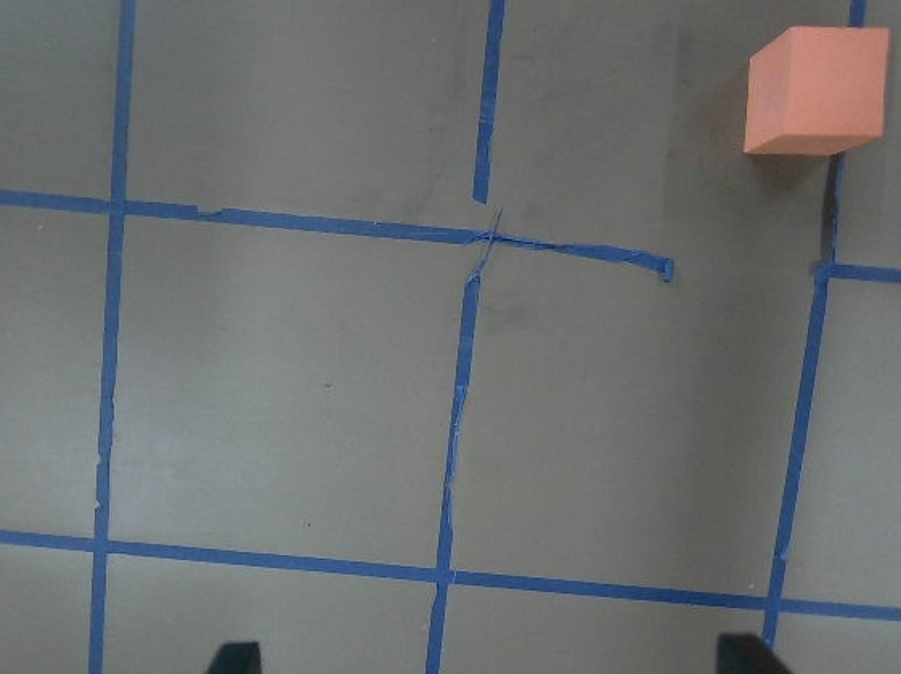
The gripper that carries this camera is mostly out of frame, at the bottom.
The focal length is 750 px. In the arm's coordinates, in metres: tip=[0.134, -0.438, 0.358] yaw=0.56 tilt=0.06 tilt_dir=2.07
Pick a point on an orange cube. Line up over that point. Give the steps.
Orange cube: at (816, 87)
Going straight down, the gripper lands at: (449, 448)
Offset right in the picture ≈ 0.218 m
Offset up in the picture ≈ 0.218 m
Picture right, in the arm's axes = (cos(yaw), sin(yaw)) = (cos(0.56), sin(0.56)) = (0.847, 0.531)
Picture up, in the arm's axes = (-sin(yaw), cos(yaw)) = (-0.531, 0.847)
Move = offset right × picture right + offset up × picture up = 0.218 × (0.847, 0.531) + 0.218 × (-0.531, 0.847) = (0.069, 0.300) m
Goal = tip + move = (0.134, -0.438) + (0.069, 0.300) = (0.203, -0.138) m
Length of the move = √(0.069² + 0.300²) = 0.308 m
Lined up before moving (within 0.02 m)? 0.308 ≥ 0.02, so no
